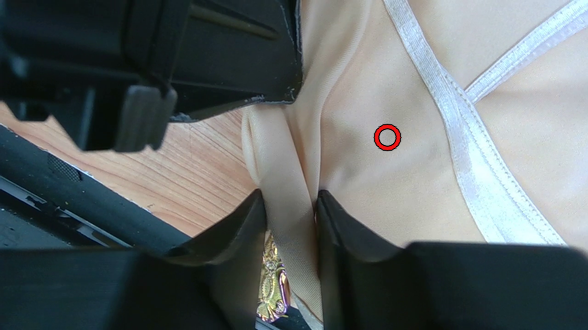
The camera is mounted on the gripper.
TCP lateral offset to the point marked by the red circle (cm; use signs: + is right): 4.8
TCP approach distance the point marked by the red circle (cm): 2.0
